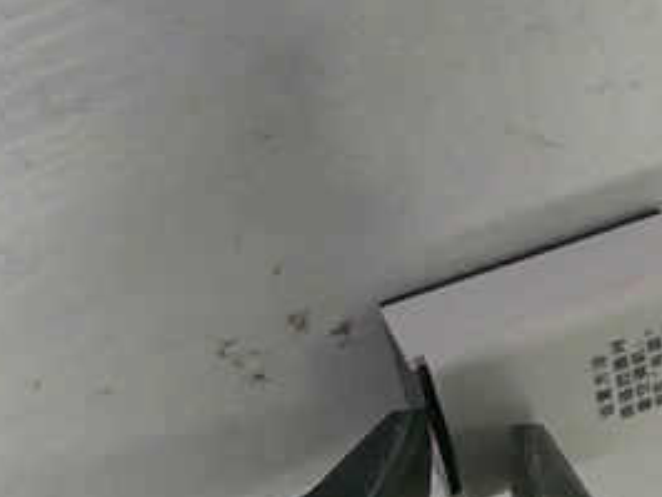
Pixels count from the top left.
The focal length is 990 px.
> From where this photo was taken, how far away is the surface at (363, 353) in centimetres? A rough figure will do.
16
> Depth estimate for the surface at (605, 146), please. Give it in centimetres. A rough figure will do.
16
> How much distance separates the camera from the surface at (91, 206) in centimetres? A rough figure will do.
15
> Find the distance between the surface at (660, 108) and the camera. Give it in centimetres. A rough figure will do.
16
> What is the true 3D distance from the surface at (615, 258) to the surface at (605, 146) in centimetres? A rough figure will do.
2
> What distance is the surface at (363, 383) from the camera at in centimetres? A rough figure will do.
17
